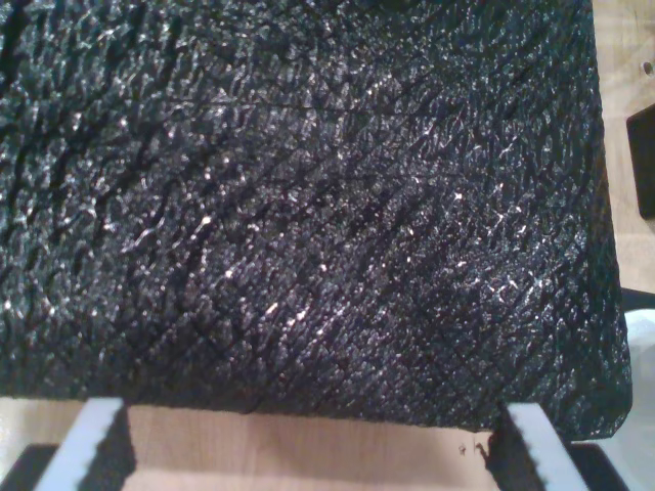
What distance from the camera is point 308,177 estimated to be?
220mm

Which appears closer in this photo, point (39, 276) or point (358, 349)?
point (39, 276)

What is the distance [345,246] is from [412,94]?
7.1 centimetres

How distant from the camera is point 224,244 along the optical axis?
0.204 meters

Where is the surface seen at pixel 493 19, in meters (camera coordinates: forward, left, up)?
(0.272, -0.071, 0.100)

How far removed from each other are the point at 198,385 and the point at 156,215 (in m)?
0.055

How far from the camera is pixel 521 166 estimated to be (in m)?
0.253

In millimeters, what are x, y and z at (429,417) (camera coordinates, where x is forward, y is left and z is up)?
(217, -35, -58)

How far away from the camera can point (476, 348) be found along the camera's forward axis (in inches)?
8.85

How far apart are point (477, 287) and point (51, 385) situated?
0.146m

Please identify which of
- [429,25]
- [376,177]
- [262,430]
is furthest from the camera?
[262,430]

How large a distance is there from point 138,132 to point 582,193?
0.177 meters

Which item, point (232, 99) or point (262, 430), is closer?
point (232, 99)

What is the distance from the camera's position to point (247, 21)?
0.230 m

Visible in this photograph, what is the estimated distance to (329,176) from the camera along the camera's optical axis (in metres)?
0.223

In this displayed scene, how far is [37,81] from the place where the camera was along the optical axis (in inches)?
7.93

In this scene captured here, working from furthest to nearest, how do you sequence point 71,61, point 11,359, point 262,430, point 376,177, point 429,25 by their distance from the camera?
point 262,430 > point 429,25 > point 376,177 > point 71,61 > point 11,359

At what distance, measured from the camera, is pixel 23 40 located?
204mm

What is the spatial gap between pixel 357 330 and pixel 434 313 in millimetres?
30

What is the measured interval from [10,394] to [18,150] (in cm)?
7.4

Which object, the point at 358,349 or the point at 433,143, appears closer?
the point at 358,349

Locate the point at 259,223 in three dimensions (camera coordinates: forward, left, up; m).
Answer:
(0.210, 0.023, 0.009)

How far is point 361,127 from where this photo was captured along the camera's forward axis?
0.233 m
